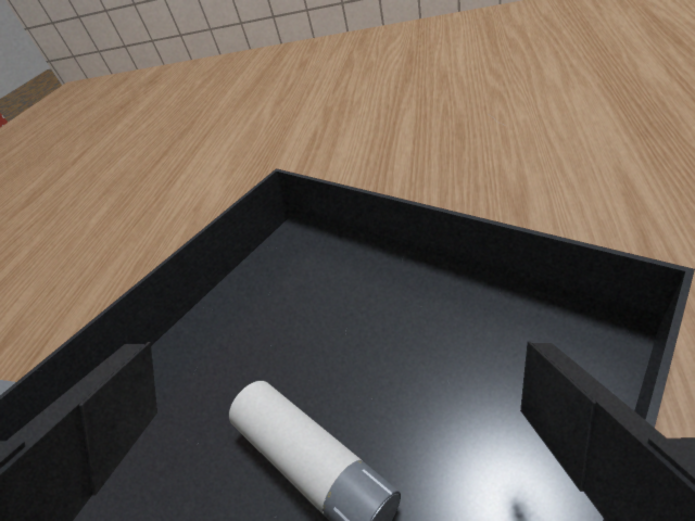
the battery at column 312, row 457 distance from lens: 5.7 inches
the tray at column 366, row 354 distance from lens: 7.7 inches
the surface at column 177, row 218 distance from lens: 12.6 inches
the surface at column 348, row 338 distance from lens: 8.0 inches
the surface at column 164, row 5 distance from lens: 22.6 inches
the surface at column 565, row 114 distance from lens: 12.2 inches
